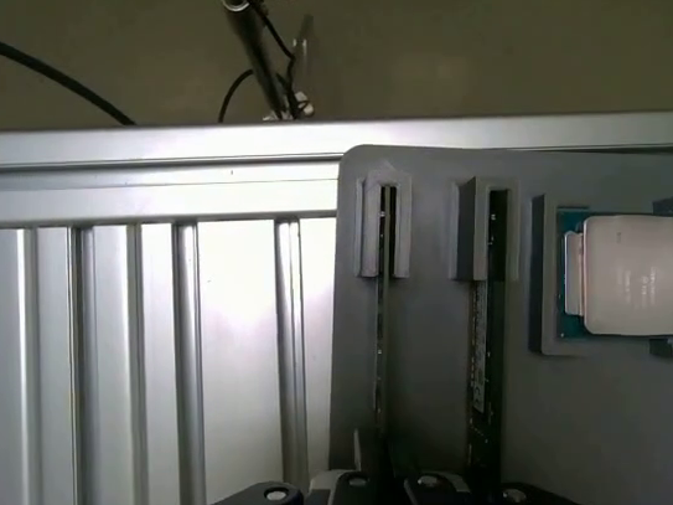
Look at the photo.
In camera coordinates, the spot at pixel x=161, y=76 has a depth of 1063 mm.
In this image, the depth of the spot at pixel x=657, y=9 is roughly 1085 mm.
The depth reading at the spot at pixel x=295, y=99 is 662 mm.
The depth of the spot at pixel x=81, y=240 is 192 mm.
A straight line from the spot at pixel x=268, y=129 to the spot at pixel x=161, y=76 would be 997 mm long.
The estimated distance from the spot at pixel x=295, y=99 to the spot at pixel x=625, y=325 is 568 mm.
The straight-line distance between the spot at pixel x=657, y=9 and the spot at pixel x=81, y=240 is 1329 mm.
